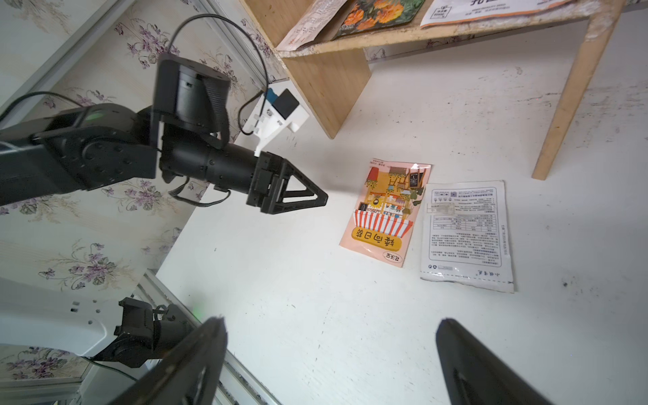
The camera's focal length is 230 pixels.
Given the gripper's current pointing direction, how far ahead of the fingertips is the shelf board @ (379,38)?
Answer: 254 mm
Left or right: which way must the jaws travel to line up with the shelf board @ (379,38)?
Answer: Right
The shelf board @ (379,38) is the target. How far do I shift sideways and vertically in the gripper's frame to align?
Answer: 59 mm right and 128 mm up
